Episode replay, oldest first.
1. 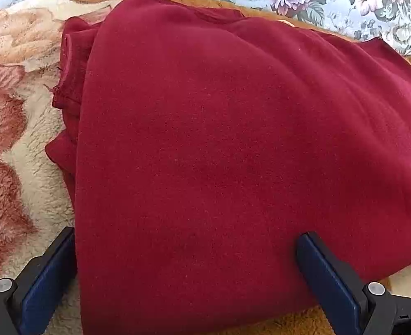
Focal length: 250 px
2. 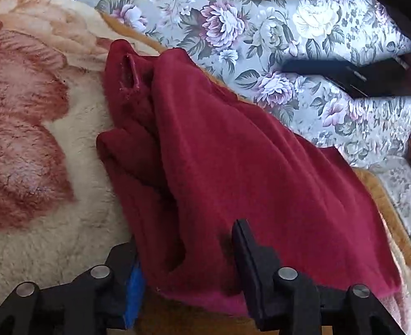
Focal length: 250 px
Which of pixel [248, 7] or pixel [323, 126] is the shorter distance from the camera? Pixel [248, 7]
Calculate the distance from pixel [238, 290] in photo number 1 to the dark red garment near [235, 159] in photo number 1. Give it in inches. 2.0 in
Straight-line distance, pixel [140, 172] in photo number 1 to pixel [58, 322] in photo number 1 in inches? 2.7 in
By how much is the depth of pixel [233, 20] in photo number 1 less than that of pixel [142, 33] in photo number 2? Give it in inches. 6.0 in
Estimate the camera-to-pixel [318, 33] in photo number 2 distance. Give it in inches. 16.6 in
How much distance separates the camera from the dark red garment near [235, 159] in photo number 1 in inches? 4.1 in
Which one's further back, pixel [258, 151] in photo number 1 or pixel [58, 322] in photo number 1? Pixel [258, 151] in photo number 1
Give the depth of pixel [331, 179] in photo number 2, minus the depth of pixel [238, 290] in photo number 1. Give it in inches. 7.9 in
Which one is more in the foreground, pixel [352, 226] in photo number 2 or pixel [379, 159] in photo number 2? Pixel [352, 226] in photo number 2
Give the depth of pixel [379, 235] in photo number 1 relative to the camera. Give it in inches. 4.1 in
